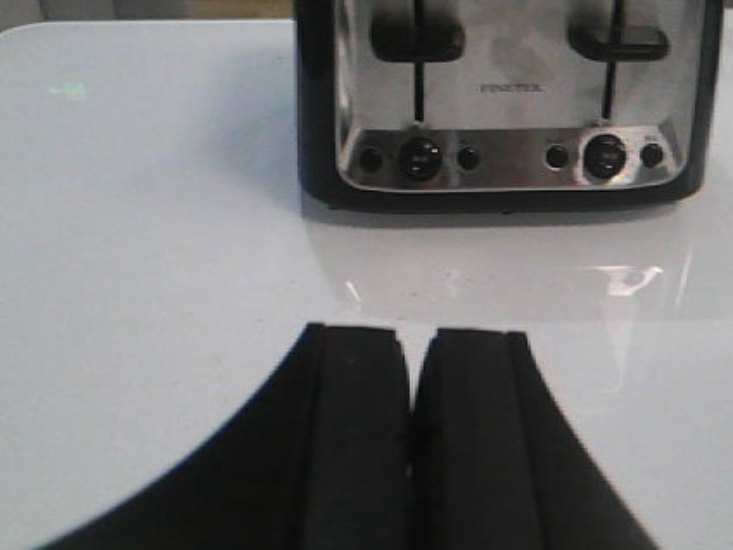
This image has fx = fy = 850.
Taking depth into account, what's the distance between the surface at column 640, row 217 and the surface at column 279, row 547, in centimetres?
That's roughly 50.9 centimetres.
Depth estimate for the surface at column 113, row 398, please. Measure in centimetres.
42.0 centimetres, roughly.
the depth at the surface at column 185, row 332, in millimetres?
Roughly 459 millimetres from the viewpoint.
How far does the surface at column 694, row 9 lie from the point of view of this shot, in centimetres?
Approximately 46.1 centimetres.
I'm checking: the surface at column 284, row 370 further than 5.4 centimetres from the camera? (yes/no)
yes
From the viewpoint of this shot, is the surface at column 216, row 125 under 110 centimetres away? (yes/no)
yes
